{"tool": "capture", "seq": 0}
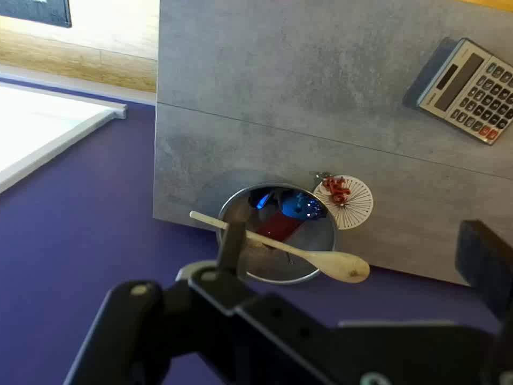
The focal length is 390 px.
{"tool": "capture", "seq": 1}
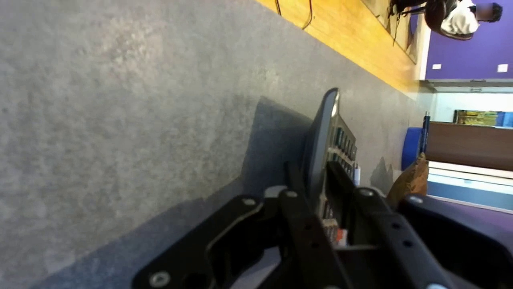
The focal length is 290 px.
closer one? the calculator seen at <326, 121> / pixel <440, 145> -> The calculator seen at <326, 121>.
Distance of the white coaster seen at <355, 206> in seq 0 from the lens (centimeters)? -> 65.5 cm.
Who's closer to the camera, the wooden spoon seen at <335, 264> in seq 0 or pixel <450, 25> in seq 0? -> Pixel <450, 25> in seq 0.
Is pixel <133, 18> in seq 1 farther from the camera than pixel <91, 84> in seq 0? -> No.
